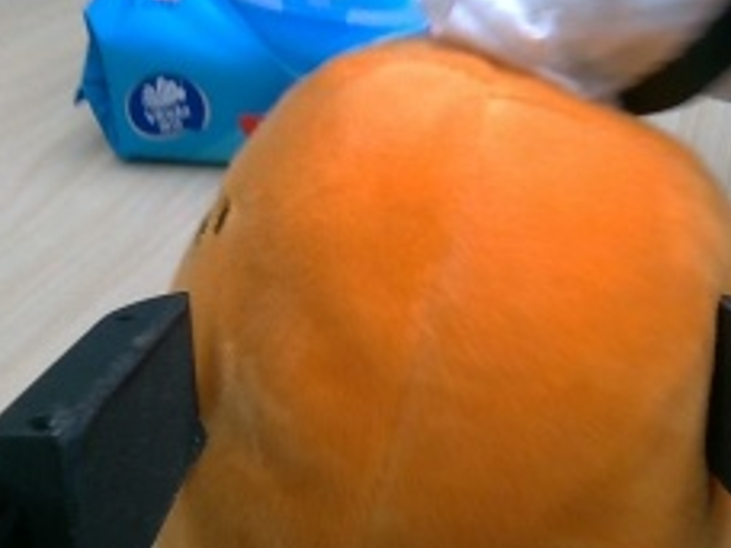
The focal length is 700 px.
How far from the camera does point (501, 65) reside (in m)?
0.104

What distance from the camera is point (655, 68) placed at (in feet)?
0.333

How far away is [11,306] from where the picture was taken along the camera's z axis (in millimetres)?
252

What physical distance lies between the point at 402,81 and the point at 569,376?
44 mm

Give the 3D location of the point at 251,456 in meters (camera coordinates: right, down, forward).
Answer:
(-0.013, 0.021, 0.081)

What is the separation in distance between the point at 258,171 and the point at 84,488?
0.148 ft

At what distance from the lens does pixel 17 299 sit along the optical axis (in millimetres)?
255

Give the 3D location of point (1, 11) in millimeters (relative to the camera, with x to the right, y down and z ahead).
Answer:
(-237, -171, 461)

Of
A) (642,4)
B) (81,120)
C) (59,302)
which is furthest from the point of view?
(81,120)

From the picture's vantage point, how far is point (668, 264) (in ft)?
0.278

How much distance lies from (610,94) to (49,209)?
25.6 cm

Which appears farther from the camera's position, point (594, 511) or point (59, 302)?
point (59, 302)

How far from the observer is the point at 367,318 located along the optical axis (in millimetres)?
76

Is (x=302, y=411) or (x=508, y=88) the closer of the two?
(x=302, y=411)

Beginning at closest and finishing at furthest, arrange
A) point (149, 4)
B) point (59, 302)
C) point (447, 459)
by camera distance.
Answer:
1. point (447, 459)
2. point (59, 302)
3. point (149, 4)

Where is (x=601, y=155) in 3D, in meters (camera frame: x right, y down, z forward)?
(0.033, -0.017, 0.096)

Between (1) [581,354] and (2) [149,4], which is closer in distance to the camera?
(1) [581,354]

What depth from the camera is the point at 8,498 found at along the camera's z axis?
6.1cm

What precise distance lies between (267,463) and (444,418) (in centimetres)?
2.1

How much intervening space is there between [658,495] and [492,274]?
33mm

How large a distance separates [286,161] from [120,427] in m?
0.038

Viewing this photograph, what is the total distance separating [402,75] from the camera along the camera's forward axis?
92 millimetres

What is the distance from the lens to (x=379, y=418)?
0.075 m
